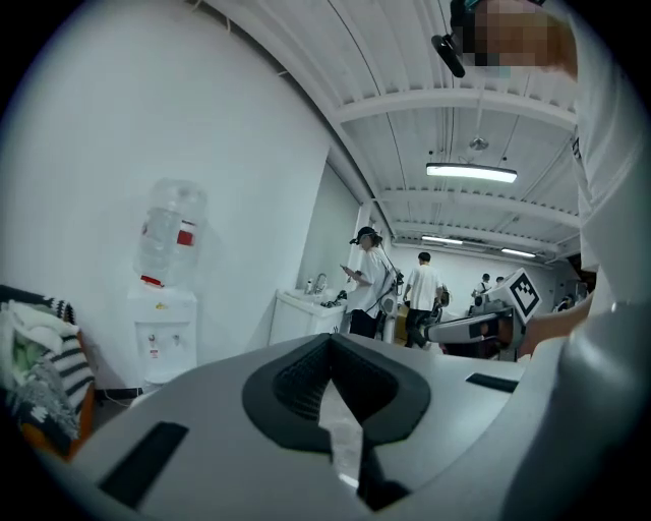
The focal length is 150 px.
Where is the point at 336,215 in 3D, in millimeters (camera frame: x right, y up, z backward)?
(124, 719, -2354)

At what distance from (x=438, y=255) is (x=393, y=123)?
4.040 metres

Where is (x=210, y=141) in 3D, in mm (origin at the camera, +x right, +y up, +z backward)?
(-707, 713, -641)

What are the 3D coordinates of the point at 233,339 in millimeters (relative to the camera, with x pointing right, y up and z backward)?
(-729, -605, -993)

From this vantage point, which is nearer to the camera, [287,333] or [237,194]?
[237,194]

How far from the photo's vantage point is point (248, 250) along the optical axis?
1038 mm

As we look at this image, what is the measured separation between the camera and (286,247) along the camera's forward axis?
1364 mm

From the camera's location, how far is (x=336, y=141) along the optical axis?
5.707ft

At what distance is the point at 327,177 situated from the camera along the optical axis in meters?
1.977

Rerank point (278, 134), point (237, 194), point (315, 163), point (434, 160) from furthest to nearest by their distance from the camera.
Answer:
1. point (434, 160)
2. point (315, 163)
3. point (278, 134)
4. point (237, 194)

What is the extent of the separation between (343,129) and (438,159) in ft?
4.735

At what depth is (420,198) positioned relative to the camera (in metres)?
2.695

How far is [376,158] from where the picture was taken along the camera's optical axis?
83.19 inches

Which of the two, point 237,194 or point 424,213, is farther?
point 424,213

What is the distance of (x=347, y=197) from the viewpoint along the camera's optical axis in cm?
261.9

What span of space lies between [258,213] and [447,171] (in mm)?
2181

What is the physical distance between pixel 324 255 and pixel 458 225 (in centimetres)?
388.1

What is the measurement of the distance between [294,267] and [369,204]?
8.181ft

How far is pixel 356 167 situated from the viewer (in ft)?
7.393

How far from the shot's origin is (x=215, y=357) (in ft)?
2.824

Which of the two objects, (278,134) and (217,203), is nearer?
(217,203)

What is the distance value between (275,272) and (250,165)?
0.865 metres

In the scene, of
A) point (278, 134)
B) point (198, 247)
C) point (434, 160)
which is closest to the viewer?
point (198, 247)
